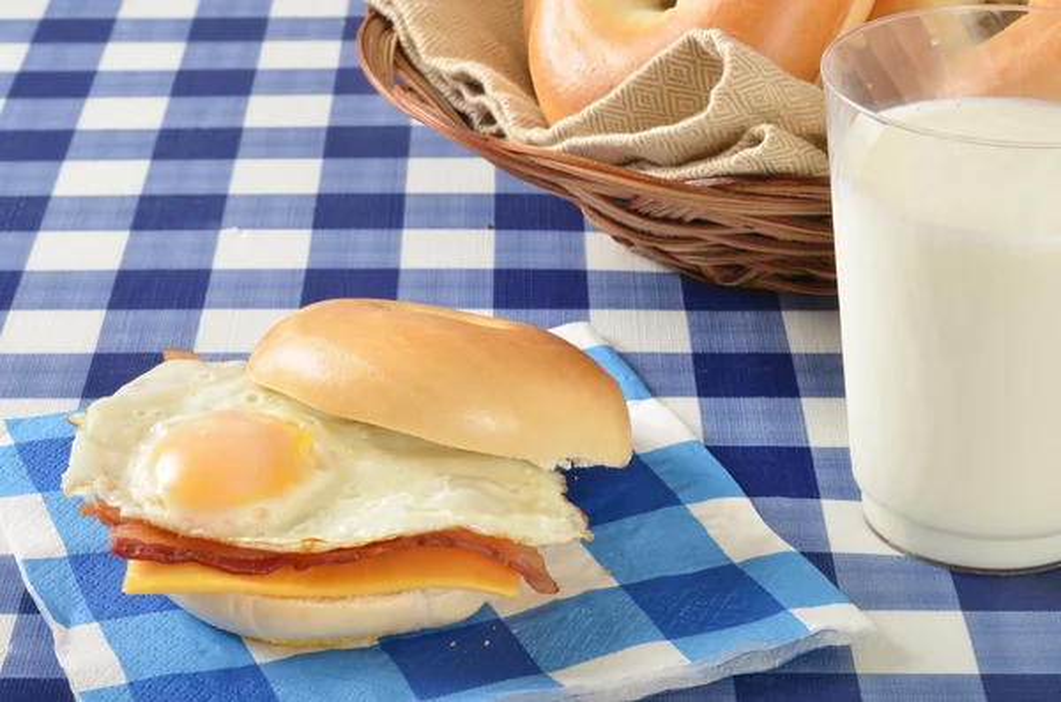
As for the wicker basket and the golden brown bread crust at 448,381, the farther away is the wicker basket.
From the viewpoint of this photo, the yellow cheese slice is 21.7 inches away.
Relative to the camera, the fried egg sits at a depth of 21.8 inches.
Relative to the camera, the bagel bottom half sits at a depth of 21.7 inches.
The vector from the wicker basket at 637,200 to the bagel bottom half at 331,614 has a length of 6.7 inches.
